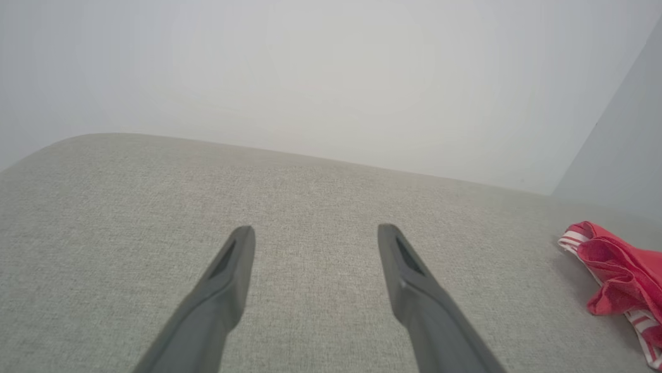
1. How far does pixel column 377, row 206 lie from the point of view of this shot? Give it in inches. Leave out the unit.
14.8
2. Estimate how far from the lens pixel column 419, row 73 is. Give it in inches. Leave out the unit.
24.8
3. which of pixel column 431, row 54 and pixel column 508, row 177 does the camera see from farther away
pixel column 508, row 177
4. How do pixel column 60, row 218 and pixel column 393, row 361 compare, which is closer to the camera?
pixel column 393, row 361
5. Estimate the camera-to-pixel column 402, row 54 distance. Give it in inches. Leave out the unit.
23.9
